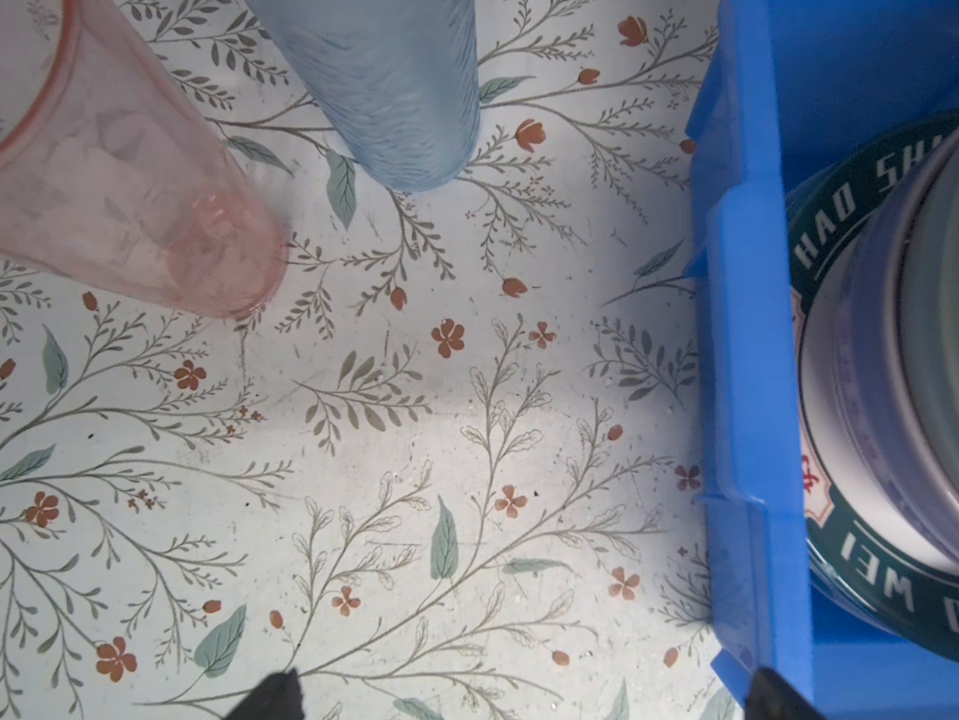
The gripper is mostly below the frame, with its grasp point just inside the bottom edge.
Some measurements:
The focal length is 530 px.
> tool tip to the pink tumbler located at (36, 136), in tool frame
11.1 cm left, 8.4 cm up and 7.6 cm forward in the hand's frame.
